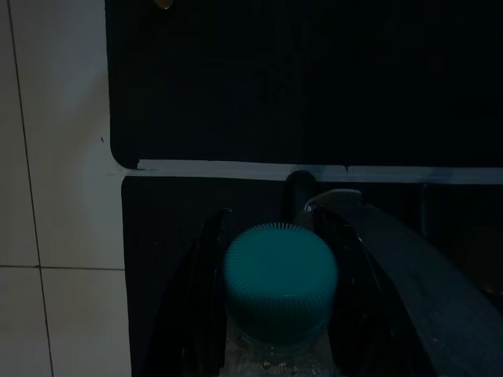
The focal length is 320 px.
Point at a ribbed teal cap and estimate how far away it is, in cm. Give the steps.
Pixel: (280, 269)
Opposite edges: (280, 223), (280, 345)
Apparent size = 345 - 223 = 122 px
Real size ≈ 2.9 cm
Distance from the camera = focal length · real size / apparent size = 320 · 2.9 / 122 = 7.6 cm
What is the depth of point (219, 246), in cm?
8.2
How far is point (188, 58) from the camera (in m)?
0.586
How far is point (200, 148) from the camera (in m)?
0.607
